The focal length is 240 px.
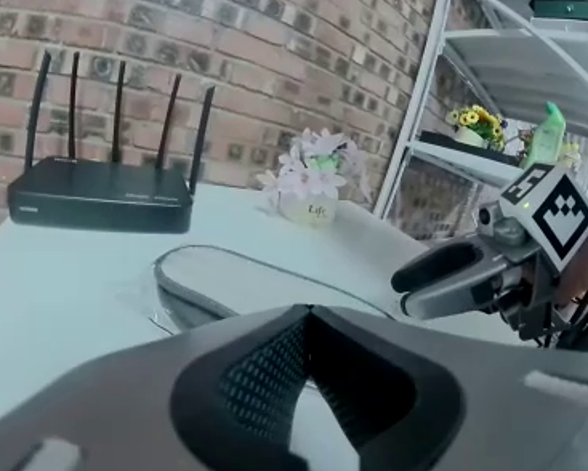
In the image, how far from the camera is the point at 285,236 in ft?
1.415

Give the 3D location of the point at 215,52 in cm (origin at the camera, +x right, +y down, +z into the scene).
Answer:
(-17.7, -38.6, 41.1)

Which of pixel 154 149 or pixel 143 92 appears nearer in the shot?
pixel 143 92

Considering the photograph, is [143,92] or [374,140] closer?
[143,92]

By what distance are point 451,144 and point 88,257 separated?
0.888m

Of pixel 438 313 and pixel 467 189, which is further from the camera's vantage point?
pixel 467 189

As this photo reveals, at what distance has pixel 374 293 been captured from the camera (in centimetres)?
33.6

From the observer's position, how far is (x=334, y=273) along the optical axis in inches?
14.23

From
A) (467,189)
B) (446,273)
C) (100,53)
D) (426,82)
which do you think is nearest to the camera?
(446,273)

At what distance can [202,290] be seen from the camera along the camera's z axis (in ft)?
0.839

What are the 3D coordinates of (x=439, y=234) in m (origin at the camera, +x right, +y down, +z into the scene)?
(0.855, 0.022, 1.296)

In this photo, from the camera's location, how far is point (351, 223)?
0.596 m

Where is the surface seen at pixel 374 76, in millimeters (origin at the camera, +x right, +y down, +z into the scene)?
(248, -484, 610)

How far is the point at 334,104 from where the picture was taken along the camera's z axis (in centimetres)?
60.3

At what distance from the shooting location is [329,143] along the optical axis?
0.427 meters

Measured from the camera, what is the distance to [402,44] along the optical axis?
0.591 m

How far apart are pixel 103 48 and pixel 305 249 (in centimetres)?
55.2

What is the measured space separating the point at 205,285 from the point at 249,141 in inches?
16.00

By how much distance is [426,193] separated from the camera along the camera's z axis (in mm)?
1029

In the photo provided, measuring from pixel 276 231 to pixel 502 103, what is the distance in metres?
1.390

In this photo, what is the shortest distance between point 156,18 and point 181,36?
0.066 metres

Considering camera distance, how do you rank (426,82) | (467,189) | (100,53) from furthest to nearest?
(467,189), (426,82), (100,53)

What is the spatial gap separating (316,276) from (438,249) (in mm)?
164
